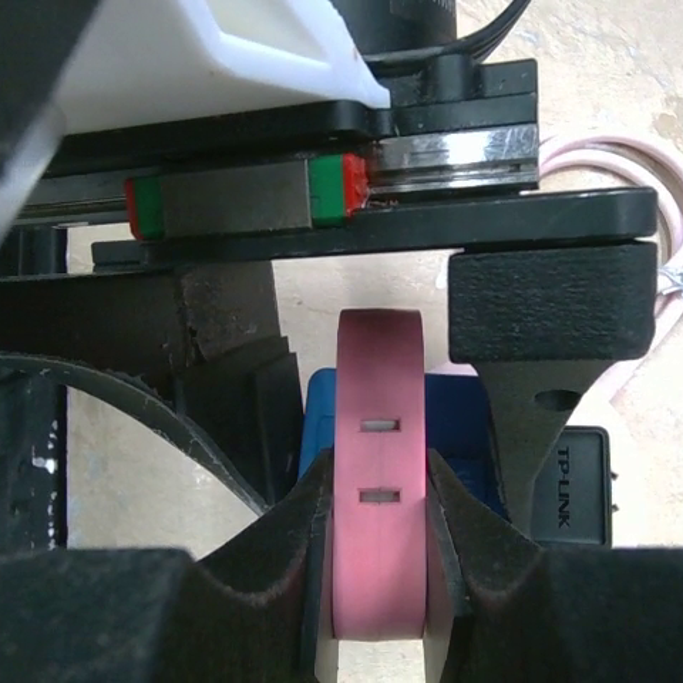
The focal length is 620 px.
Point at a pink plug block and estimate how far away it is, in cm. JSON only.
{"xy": [379, 508], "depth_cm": 10.7}
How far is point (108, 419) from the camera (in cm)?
26.9
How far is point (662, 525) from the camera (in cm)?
24.3
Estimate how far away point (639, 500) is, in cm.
24.6
